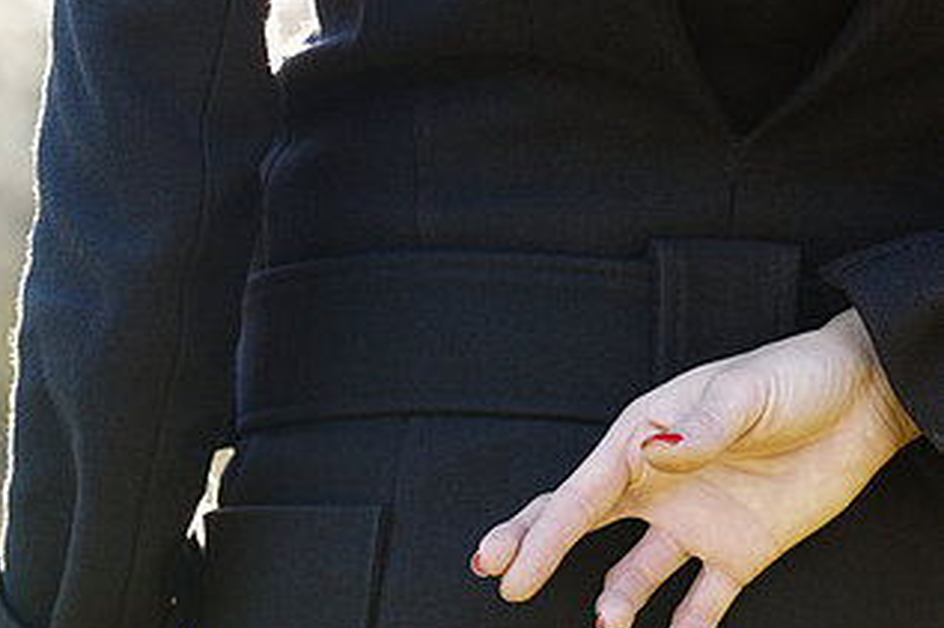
Check whether the width of the belt loop is under 0.07 m. Yes.
